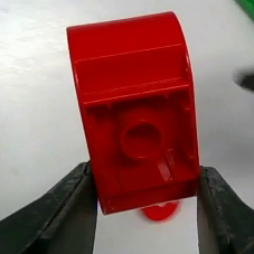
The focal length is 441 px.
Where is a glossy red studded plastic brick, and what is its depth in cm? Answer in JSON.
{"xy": [137, 114], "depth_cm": 12.3}
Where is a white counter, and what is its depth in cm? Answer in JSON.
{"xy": [17, 77], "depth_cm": 41.2}
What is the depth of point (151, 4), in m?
0.46
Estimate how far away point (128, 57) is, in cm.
11.8
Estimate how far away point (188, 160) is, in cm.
13.3
